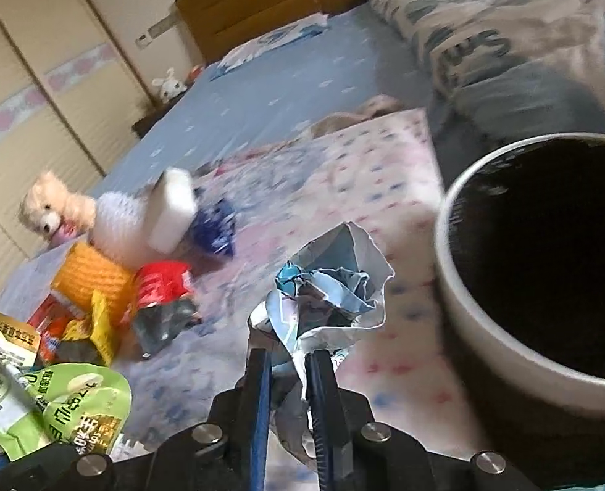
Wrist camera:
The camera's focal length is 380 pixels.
I'm wondering how far the surface at (162, 426) is from the crumpled wrapper @ (325, 295).
approximately 17 centimetres
Give the 3D distance separating the surface at (14, 456) and the surface at (253, 95).
approximately 120 centimetres
Depth reading at the surface at (346, 284)?
approximately 13 centimetres
How much further from the lens than the surface at (14, 456) is the surface at (286, 12)?
approximately 186 centimetres
Could you work out the distance between the surface at (286, 12) and the surface at (296, 23)?
approximately 16 centimetres
